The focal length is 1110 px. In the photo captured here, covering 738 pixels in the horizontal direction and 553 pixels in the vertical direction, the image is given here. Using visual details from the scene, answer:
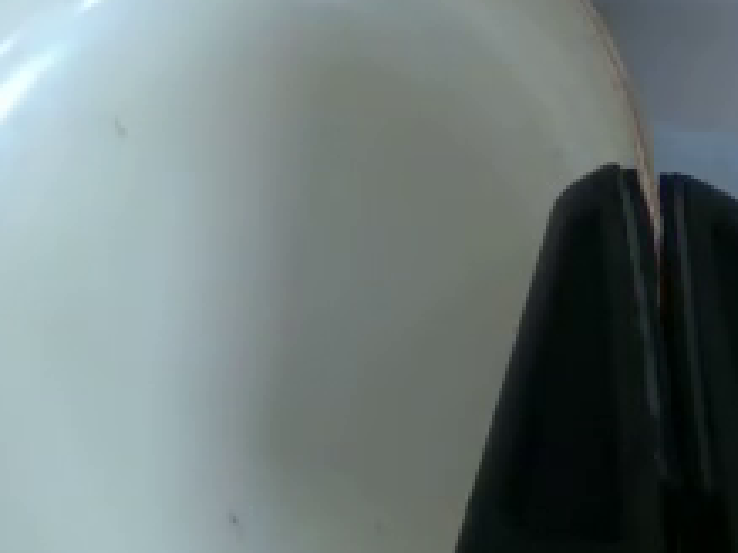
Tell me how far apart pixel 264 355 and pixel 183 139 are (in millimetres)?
35

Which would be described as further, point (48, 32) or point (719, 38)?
point (719, 38)

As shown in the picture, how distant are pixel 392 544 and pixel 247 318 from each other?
3.9 centimetres

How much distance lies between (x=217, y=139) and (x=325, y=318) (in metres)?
0.032

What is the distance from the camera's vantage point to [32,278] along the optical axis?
0.582 ft

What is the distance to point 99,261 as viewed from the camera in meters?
0.175

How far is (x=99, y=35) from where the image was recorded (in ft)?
0.575

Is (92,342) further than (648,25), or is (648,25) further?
(648,25)

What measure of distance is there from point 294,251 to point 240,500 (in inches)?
1.42

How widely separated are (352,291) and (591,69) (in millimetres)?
51

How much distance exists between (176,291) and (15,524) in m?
0.040

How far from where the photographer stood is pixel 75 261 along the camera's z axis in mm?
176

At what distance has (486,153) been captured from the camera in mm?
150

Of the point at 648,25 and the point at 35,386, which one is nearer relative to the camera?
the point at 35,386

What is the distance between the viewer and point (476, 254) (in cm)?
15.1

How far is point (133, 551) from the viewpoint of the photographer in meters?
0.168

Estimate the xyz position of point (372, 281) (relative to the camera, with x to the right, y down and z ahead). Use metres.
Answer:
(0.001, 0.001, 0.158)

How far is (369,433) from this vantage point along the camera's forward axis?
0.156 meters

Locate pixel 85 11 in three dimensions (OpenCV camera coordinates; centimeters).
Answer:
(-4.1, -4.0, 17.5)

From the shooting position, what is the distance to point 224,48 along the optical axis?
169 mm

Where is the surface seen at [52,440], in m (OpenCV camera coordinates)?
(-0.045, 0.024, 0.174)
